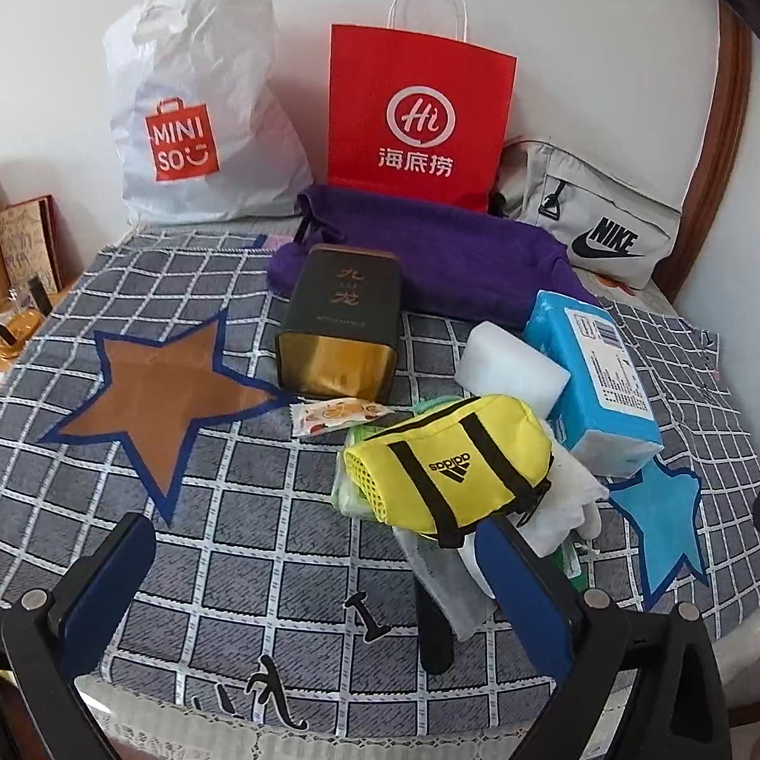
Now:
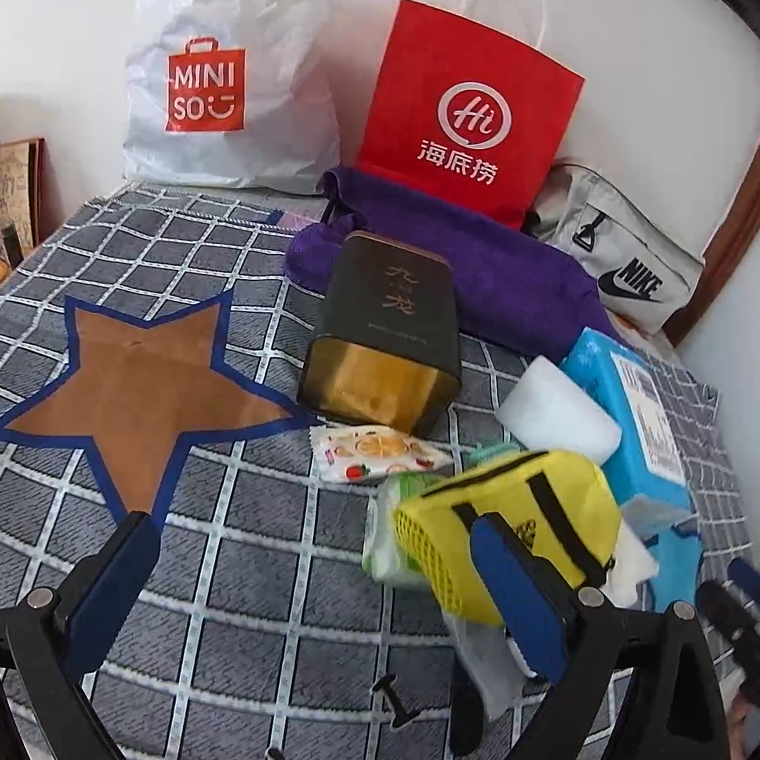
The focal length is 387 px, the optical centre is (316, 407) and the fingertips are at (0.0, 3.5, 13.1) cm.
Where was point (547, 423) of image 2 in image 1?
[492, 376]
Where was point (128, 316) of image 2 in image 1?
[146, 339]
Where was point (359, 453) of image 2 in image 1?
[324, 417]
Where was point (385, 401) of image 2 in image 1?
[350, 377]
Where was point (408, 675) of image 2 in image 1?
[376, 594]
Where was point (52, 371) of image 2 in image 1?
[91, 388]
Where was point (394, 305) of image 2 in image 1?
[340, 299]
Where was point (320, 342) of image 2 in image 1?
[283, 336]
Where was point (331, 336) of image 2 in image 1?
[290, 331]
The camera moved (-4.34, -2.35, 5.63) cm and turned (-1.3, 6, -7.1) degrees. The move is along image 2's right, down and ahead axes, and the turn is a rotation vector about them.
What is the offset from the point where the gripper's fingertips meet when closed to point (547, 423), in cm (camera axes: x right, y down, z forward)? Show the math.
Same point in image 1: (492, 376)
Lens distortion: too large to triangulate
Depth by eye ≈ 21.7 cm
Right of the camera ≈ 14.9 cm
Down from the camera ≈ 1.0 cm
Offset = (right, down, depth) - fingertips = (14.9, 1.0, 21.7) - (0.0, 3.5, 13.1) = (14.9, -2.5, 8.6) cm
Would closing now pinch that exact spot? no
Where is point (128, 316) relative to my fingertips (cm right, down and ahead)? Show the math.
Same point in image 1: (146, 339)
Lens distortion: too large to triangulate
Depth by eye ≈ 24.0 cm
Right of the camera ≈ -13.0 cm
Down from the camera ≈ -6.3 cm
Offset = (right, down, depth) - fingertips = (-13.0, -6.3, 24.0) - (0.0, 3.5, 13.1) = (-13.0, -9.8, 10.9) cm
Would closing now pinch that exact spot? no
